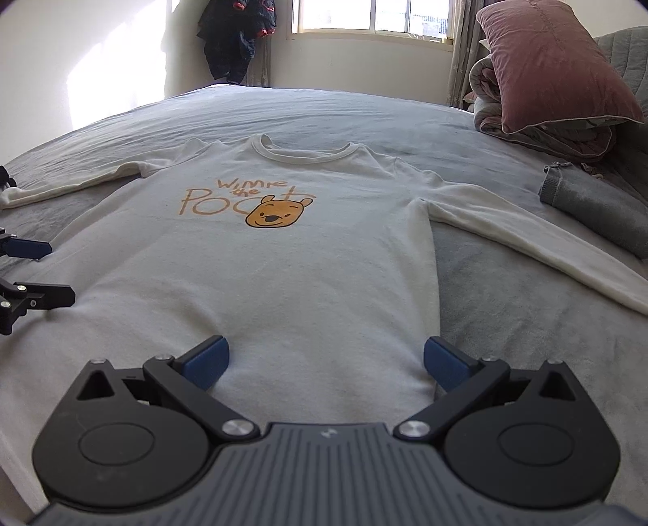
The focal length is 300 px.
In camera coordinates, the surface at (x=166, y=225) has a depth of 231 millimeters.
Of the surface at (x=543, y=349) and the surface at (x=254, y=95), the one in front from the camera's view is the surface at (x=543, y=349).
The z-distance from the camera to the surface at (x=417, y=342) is 144 millimeters.
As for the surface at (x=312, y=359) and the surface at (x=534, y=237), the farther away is the surface at (x=534, y=237).
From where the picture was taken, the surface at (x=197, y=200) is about 271 millimeters away.
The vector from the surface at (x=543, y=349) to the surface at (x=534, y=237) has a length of 160 millimeters.
